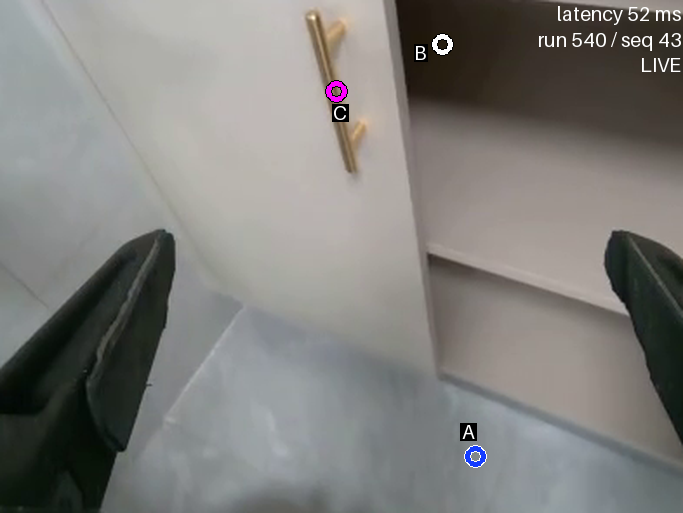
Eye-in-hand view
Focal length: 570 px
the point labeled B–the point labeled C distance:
45.1 cm
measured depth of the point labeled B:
82.5 cm
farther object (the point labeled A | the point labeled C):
the point labeled A
